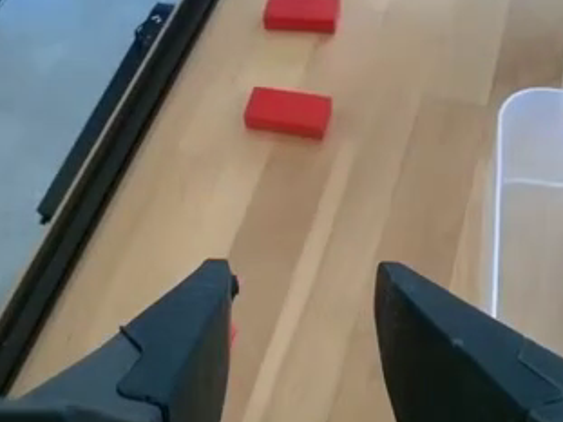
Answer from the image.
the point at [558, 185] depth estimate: 0.40 metres
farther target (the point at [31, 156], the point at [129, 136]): the point at [31, 156]
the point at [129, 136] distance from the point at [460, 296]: 0.26 metres
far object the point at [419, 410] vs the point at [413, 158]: the point at [413, 158]
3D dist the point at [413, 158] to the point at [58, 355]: 0.27 metres
